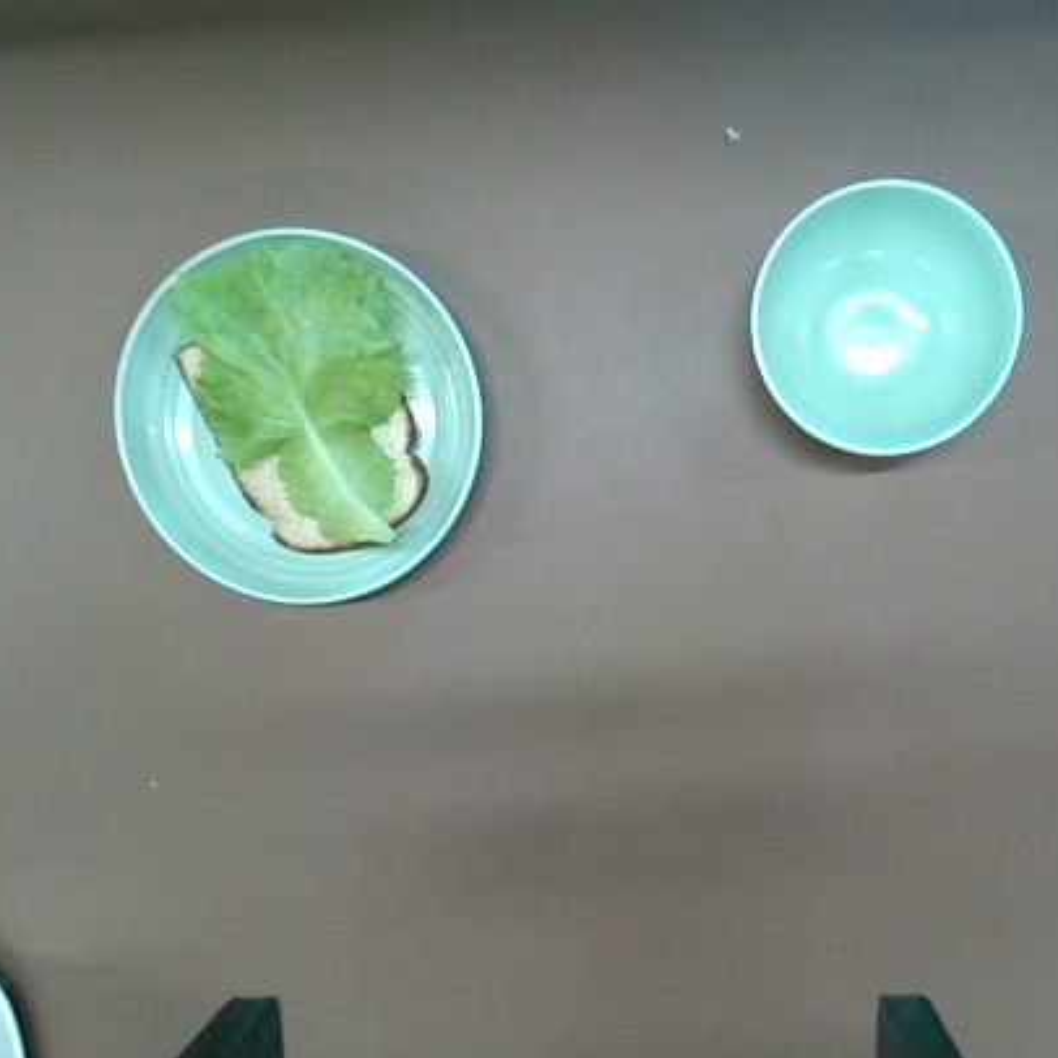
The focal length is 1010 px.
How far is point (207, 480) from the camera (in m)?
0.558
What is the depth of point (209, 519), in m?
0.560
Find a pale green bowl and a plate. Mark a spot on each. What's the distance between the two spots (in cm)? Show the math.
Pale green bowl: at (884, 324), depth ≈ 54.4 cm
Plate: at (196, 506), depth ≈ 55.8 cm
Gap across the image ≈ 39.0 cm
Depth gap = 55.8 - 54.4 = 1.4 cm
Total distance = √(gap across the image² + depth gap²) = √(39.0² + 1.4²) = 39.0 cm
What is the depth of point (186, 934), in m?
0.604
